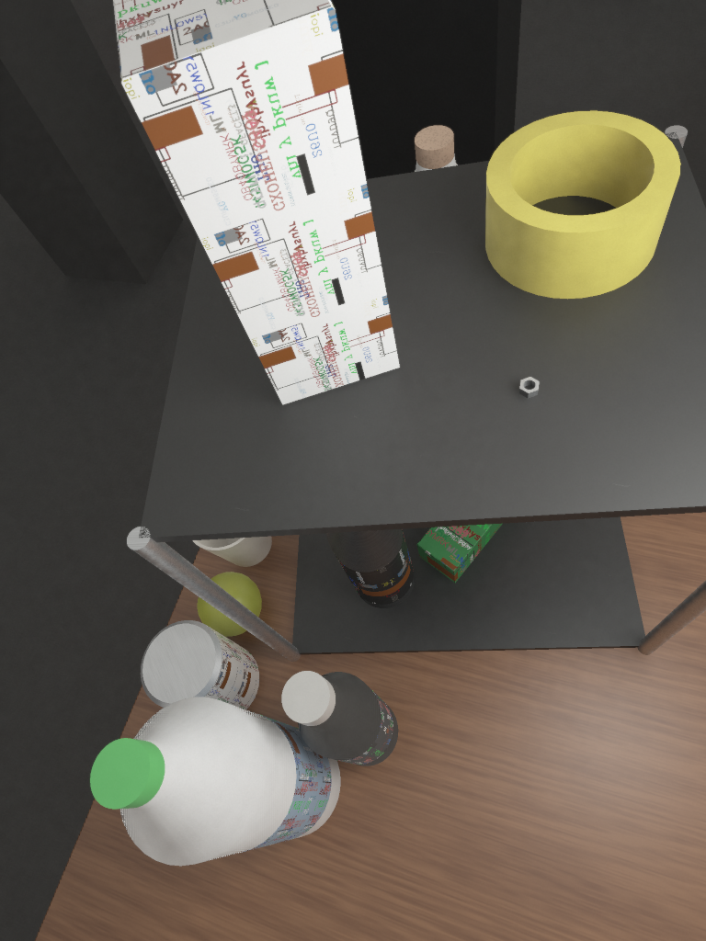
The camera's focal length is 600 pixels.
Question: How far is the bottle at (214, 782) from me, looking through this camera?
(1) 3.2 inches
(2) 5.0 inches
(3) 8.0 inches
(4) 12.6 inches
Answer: 4

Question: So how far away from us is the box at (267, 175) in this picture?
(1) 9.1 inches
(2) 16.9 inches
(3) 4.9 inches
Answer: 1

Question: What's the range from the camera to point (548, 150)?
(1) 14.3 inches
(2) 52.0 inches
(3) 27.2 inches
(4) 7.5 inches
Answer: 1

